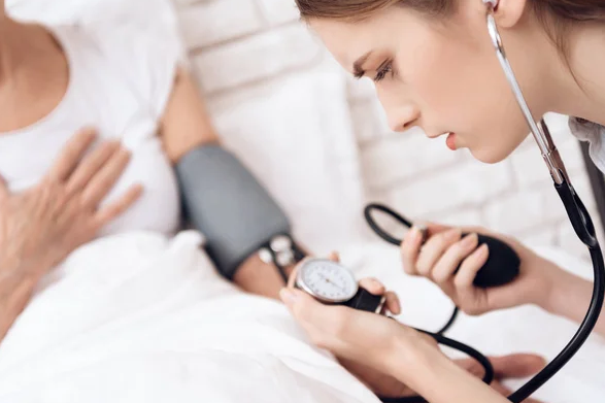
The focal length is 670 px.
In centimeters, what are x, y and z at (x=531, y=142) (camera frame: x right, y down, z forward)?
(46, -12, 134)

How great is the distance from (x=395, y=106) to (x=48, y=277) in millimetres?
572

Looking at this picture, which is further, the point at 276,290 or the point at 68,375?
the point at 276,290

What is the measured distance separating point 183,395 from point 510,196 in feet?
3.19

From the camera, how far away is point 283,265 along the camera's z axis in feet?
3.25

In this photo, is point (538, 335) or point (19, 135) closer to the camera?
point (538, 335)

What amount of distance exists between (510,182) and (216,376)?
93cm

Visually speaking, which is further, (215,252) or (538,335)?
(215,252)

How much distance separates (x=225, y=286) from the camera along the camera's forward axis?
0.94 meters

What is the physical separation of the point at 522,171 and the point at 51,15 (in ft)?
3.06

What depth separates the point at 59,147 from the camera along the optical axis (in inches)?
41.5

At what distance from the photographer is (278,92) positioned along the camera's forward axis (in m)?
1.21

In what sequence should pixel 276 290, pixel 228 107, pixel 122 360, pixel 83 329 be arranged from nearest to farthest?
pixel 122 360 < pixel 83 329 < pixel 276 290 < pixel 228 107

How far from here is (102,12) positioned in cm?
113

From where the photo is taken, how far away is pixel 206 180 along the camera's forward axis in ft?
3.48

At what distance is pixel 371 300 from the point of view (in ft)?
2.31

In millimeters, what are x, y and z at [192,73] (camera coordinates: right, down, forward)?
(-203, -236, 1236)

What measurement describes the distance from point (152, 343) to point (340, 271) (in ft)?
0.72

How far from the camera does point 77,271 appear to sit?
0.91 m

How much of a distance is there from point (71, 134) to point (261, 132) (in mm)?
318

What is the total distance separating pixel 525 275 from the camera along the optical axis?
789 mm

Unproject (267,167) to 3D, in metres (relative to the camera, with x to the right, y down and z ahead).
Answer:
(-0.06, -0.06, 1.19)

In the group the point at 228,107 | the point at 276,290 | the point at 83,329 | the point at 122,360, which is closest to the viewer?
the point at 122,360
